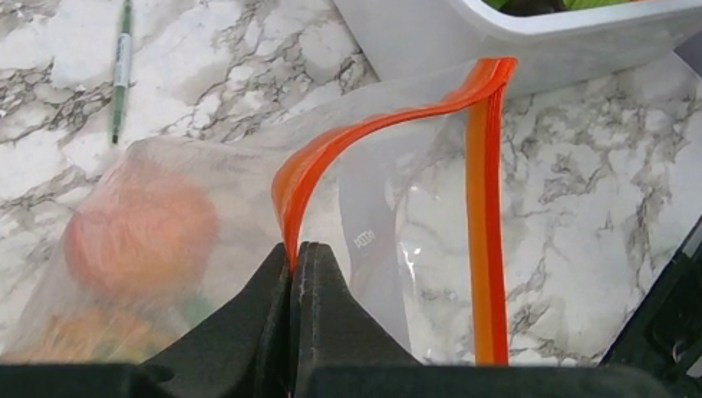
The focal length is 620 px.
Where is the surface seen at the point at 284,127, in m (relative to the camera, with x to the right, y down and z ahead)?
(-0.050, -0.054, 0.466)

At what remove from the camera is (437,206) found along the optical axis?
0.49 meters

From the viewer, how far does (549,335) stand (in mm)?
470

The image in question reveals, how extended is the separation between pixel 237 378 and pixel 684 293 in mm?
545

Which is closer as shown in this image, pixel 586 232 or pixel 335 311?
pixel 335 311

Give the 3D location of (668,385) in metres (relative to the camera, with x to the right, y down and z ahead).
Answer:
(0.239, 0.140, 0.479)

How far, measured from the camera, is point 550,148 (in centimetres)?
56.6

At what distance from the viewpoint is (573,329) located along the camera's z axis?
48.0 cm

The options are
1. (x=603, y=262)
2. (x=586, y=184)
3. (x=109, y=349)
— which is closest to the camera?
(x=109, y=349)

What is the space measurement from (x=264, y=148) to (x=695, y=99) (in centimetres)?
50.5

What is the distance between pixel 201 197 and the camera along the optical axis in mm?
412

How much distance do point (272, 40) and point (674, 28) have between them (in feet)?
1.17

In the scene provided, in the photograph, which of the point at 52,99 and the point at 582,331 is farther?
the point at 582,331

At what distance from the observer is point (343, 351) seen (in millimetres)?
84

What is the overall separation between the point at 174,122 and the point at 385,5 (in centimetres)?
18.0

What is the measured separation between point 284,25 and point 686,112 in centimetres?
44.2

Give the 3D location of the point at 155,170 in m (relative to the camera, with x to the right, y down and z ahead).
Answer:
(-0.130, -0.019, 0.409)

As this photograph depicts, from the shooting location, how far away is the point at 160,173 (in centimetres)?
41.0

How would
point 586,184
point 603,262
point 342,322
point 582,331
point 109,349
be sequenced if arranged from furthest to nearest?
point 586,184 → point 603,262 → point 582,331 → point 109,349 → point 342,322

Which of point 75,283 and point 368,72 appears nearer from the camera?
point 75,283

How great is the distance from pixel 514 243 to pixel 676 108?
304 millimetres

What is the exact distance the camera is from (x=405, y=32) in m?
0.46

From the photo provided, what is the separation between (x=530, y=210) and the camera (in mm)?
522
